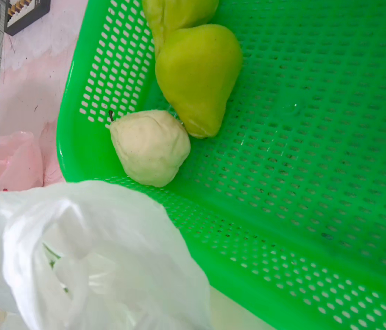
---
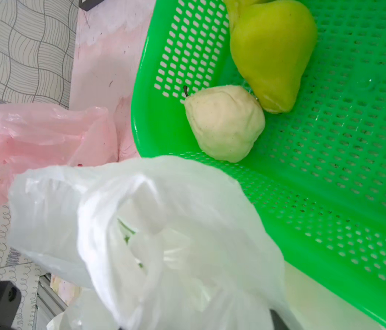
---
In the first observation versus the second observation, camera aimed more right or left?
right
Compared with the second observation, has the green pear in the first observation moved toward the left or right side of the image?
left
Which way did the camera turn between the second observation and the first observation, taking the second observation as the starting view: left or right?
right
